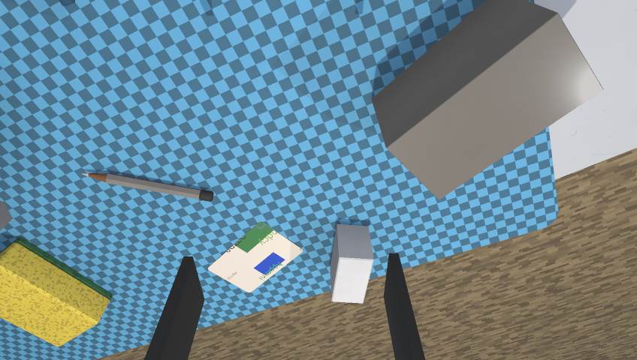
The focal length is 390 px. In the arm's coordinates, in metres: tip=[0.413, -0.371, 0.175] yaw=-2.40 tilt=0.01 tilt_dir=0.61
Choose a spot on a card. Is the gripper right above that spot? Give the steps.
Card: pixel (255, 257)
Spot straight below the gripper: (304, 97)
Error right in the picture ≈ -0.054 m
Error up in the picture ≈ -0.164 m
Picture right, in the arm's axes = (cos(yaw), sin(yaw)) = (cos(-2.40), sin(-2.40)) = (-0.737, -0.675)
Picture up, in the arm's axes = (-sin(yaw), cos(yaw)) = (0.675, -0.737)
Move = error right × picture right + error up × picture up = -0.054 × (-0.737, -0.675) + (-0.164) × (0.675, -0.737) = (-0.071, 0.157) m
New position = tip + move = (0.413, -0.371) + (-0.071, 0.157) = (0.342, -0.214) m
Distance to move = √((-0.071)² + 0.157²) = 0.172 m
Lined up (within 0.02 m)? 0.172 ≥ 0.02, so no
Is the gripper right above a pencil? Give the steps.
Pencil: pixel (153, 186)
Spot straight below the gripper: (304, 97)
Error right in the picture ≈ -0.128 m
Error up in the picture ≈ -0.072 m
Picture right, in the arm's axes = (cos(yaw), sin(yaw)) = (cos(-2.40), sin(-2.40)) = (-0.737, -0.675)
Picture up, in the arm's axes = (-sin(yaw), cos(yaw)) = (0.675, -0.737)
Move = error right × picture right + error up × picture up = -0.128 × (-0.737, -0.675) + (-0.072) × (0.675, -0.737) = (0.046, 0.139) m
New position = tip + move = (0.413, -0.371) + (0.046, 0.139) = (0.459, -0.232) m
Distance to move = √(0.046² + 0.139²) = 0.146 m
Lined up (within 0.02 m)? 0.146 ≥ 0.02, so no
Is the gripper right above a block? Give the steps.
Block: pixel (482, 92)
Spot straight below the gripper: (304, 97)
Error right in the picture ≈ 0.098 m
Error up in the picture ≈ 0.031 m
Picture right, in the arm's axes = (cos(yaw), sin(yaw)) = (cos(-2.40), sin(-2.40)) = (-0.737, -0.675)
Picture up, in the arm's axes = (-sin(yaw), cos(yaw)) = (0.675, -0.737)
Move = error right × picture right + error up × picture up = 0.098 × (-0.737, -0.675) + 0.031 × (0.675, -0.737) = (-0.051, -0.089) m
New position = tip + move = (0.413, -0.371) + (-0.051, -0.089) = (0.362, -0.460) m
Distance to move = √((-0.051)² + (-0.089)²) = 0.103 m
Lined up (within 0.02 m)? 0.103 ≥ 0.02, so no
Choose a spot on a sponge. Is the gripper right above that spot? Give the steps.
Sponge: pixel (47, 295)
Spot straight below the gripper: (304, 97)
Error right in the picture ≈ -0.242 m
Error up in the picture ≈ -0.174 m
Picture right, in the arm's axes = (cos(yaw), sin(yaw)) = (cos(-2.40), sin(-2.40)) = (-0.737, -0.675)
Picture up, in the arm's axes = (-sin(yaw), cos(yaw)) = (0.675, -0.737)
Move = error right × picture right + error up × picture up = -0.242 × (-0.737, -0.675) + (-0.174) × (0.675, -0.737) = (0.061, 0.292) m
New position = tip + move = (0.413, -0.371) + (0.061, 0.292) = (0.474, -0.079) m
Distance to move = √(0.061² + 0.292²) = 0.298 m
Lined up (within 0.02 m)? 0.298 ≥ 0.02, so no
